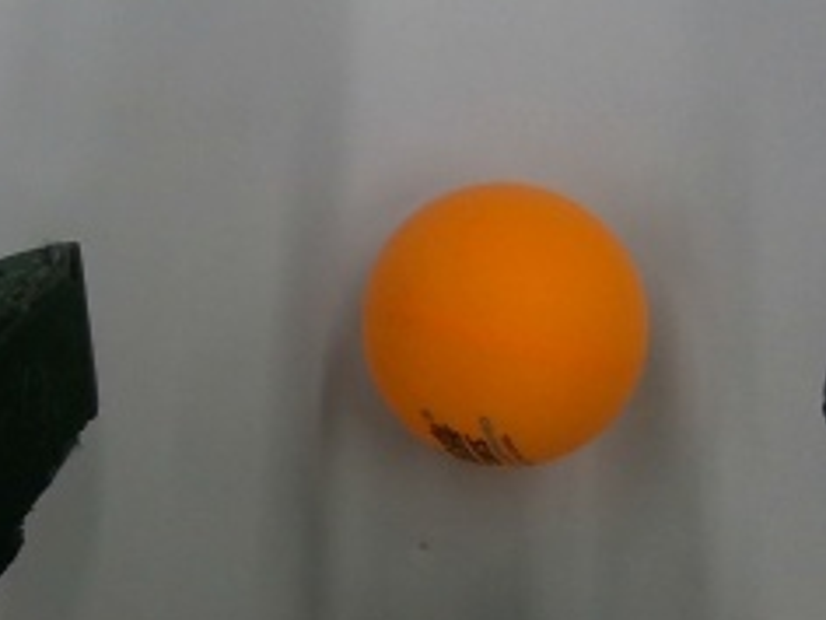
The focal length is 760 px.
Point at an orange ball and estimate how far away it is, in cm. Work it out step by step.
Location: (505, 324)
Opposite edges: (362, 324), (649, 324)
Size in pixels = 649 - 362 = 287 px
Actual size ≈ 4.0 cm
Distance from the camera = focal length * actual size / size in pixels = 760 * 4.0 / 287 = 10.6 cm
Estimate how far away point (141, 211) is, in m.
0.14
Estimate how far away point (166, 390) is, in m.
0.14
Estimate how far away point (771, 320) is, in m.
0.13
